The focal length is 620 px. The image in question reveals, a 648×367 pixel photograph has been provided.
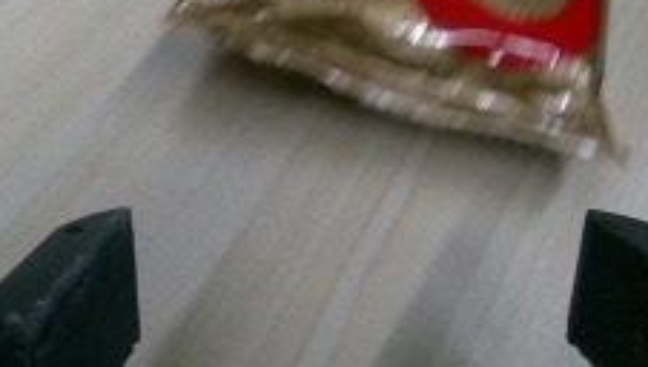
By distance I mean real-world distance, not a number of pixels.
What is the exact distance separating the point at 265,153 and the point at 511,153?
57 millimetres

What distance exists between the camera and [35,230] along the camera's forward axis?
12.4 centimetres

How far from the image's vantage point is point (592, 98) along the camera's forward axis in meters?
0.134

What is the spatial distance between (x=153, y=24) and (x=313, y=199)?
0.058 meters

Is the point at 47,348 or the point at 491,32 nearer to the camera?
the point at 47,348

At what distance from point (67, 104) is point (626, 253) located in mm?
114

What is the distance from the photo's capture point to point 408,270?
5.20 inches

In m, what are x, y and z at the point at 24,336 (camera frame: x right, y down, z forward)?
(-0.030, 0.015, 0.061)

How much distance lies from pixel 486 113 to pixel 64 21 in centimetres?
9.9

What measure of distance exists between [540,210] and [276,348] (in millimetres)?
67

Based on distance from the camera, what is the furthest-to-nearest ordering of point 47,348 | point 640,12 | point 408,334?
1. point 640,12
2. point 408,334
3. point 47,348

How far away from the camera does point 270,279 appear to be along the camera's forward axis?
0.127 meters

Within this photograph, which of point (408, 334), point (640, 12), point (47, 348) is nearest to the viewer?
point (47, 348)

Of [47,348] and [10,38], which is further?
[10,38]

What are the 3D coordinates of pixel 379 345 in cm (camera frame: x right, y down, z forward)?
(1.1, 3.3, 12.5)

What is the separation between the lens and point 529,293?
0.438 ft

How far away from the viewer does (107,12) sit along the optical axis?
14.8cm

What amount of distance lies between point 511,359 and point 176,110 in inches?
3.53

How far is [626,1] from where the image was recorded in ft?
0.562

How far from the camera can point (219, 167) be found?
136mm

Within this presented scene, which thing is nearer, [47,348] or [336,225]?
[47,348]

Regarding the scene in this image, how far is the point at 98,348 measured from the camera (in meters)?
0.077

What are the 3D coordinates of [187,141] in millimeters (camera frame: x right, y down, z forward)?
(-30, -9, 137)
